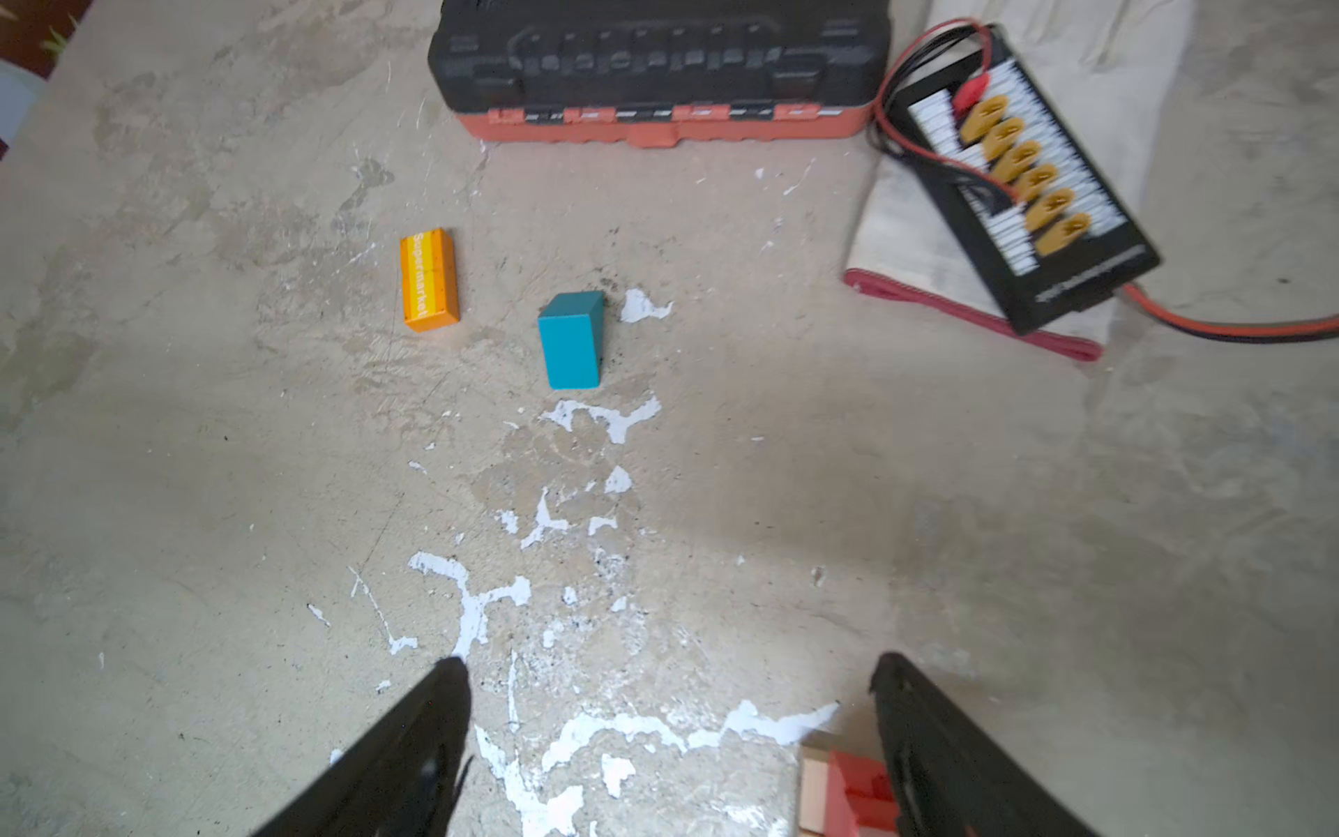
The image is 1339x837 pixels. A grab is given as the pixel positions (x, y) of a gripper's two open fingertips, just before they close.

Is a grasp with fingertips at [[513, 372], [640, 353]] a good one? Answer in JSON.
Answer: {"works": true}

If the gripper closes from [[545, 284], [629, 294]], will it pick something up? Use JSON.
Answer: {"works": false, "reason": "slips"}

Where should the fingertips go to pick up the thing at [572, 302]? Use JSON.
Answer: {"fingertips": [[535, 336], [619, 333]]}

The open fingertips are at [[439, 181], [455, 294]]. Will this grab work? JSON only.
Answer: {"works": false, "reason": "finger_hits_object"}

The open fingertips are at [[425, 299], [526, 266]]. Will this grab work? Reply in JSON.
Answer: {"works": false, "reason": "finger_hits_object"}

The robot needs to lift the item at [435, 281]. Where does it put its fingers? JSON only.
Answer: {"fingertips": [[398, 294], [472, 273]]}

